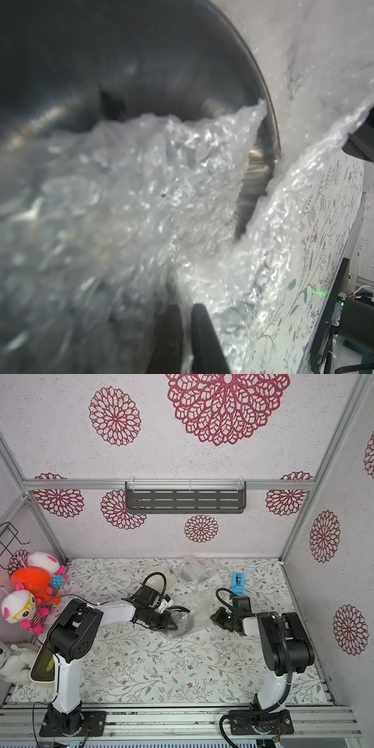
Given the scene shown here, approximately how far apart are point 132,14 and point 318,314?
1.276 feet

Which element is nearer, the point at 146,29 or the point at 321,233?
the point at 146,29

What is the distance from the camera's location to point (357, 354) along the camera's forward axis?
367mm

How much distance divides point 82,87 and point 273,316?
8.20 inches

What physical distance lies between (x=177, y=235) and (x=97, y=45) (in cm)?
6.2

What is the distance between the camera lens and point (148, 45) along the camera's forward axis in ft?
0.23

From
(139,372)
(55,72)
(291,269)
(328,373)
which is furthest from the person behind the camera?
(328,373)

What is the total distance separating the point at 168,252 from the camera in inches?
3.43

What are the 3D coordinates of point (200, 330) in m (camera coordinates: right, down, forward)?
(0.004, 0.044, 0.077)

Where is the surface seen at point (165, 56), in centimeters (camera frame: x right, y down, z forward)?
(-0.7, -3.9, 7.4)

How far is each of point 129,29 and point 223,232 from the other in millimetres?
82

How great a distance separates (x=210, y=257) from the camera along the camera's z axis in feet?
0.35

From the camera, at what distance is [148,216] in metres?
0.08

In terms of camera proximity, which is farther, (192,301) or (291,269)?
(291,269)

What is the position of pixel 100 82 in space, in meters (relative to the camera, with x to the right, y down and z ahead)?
(-0.023, -0.027, 0.064)

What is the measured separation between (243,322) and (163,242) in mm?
71

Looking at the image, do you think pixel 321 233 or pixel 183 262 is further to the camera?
pixel 321 233

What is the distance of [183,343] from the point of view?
85 mm

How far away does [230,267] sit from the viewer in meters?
0.11

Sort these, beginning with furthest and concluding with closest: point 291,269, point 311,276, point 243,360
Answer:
point 311,276 > point 291,269 > point 243,360

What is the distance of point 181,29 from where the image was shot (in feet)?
0.25

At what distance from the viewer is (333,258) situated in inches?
12.97
